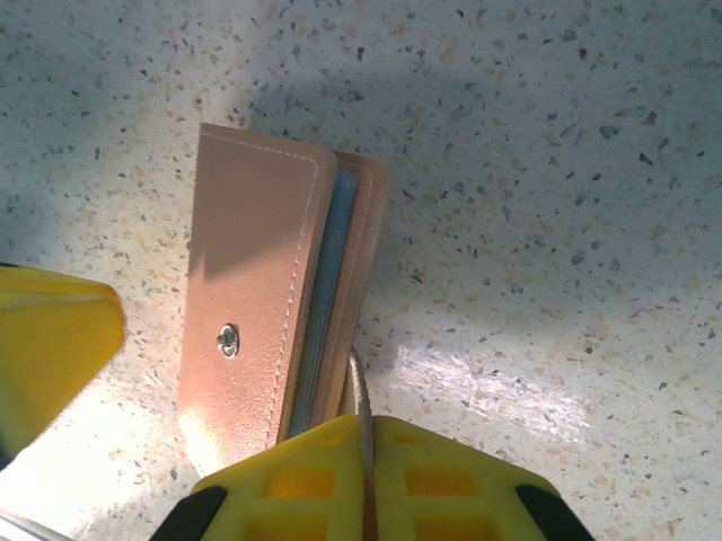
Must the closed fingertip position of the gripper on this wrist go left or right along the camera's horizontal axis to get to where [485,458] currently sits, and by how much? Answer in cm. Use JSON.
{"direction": "right", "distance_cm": 1.8}

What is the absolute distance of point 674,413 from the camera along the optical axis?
0.126 metres

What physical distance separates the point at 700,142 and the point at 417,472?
10.8 centimetres

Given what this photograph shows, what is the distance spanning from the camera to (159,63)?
14.6 cm

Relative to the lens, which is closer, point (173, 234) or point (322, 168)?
point (322, 168)

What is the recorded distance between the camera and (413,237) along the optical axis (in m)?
0.136

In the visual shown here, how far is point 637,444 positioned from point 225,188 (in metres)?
0.140

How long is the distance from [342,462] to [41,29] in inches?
7.21

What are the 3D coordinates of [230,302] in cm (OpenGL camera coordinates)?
(-3.6, -0.8, -12.1)

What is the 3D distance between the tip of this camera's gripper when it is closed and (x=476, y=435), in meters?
0.065

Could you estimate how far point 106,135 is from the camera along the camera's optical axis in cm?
15.8

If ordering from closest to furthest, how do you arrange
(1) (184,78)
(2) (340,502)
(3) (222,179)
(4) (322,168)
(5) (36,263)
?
(2) (340,502), (4) (322,168), (3) (222,179), (1) (184,78), (5) (36,263)

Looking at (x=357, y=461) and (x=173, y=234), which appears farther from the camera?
(x=173, y=234)

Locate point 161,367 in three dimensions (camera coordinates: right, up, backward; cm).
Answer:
(-7.9, -3.7, -17.4)

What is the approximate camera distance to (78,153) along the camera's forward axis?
6.42 inches

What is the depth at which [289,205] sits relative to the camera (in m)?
0.101

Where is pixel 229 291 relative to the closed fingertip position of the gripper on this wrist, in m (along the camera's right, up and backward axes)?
(-0.038, 0.030, -0.028)

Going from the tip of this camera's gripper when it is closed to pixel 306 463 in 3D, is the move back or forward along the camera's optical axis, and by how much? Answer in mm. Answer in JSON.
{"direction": "back", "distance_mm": 22}

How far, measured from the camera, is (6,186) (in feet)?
0.578

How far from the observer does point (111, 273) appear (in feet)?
0.561

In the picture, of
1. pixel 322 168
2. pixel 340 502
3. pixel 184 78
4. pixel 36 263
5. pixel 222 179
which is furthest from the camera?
pixel 36 263

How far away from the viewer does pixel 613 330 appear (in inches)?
4.94

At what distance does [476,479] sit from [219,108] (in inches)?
5.21

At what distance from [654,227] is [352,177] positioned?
3.23 inches

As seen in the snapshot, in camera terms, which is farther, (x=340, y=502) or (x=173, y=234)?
(x=173, y=234)

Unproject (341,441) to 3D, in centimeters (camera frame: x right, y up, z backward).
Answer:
(-0.4, -2.9, -7.8)
